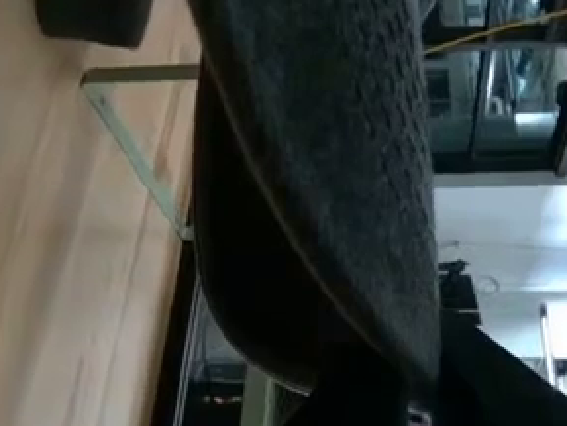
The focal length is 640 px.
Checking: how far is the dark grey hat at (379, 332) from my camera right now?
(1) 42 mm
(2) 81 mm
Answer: 2
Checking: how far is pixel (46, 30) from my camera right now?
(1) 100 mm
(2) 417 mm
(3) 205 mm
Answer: 2
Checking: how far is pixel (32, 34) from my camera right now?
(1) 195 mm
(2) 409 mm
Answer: 2
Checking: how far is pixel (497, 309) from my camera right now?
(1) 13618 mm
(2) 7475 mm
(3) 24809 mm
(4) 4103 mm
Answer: 4
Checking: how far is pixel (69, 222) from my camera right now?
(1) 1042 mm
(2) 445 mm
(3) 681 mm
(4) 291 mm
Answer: 2
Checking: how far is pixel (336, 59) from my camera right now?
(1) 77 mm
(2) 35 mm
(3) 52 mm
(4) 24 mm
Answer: 1
